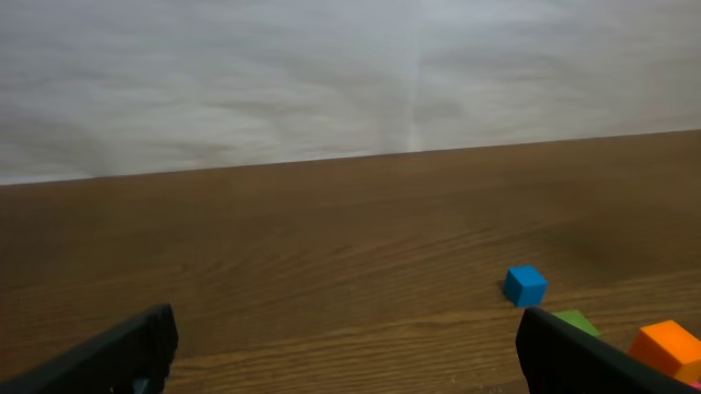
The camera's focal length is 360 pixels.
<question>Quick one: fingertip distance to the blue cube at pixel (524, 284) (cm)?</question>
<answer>29.0 cm</answer>
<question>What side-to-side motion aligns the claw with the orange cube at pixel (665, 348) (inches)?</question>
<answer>right 8.1 in</answer>
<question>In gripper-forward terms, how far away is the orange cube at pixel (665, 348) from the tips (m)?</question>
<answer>0.106 m</answer>
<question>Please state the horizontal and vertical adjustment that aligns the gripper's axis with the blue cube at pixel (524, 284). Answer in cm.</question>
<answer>right 15.6 cm; down 14.4 cm</answer>
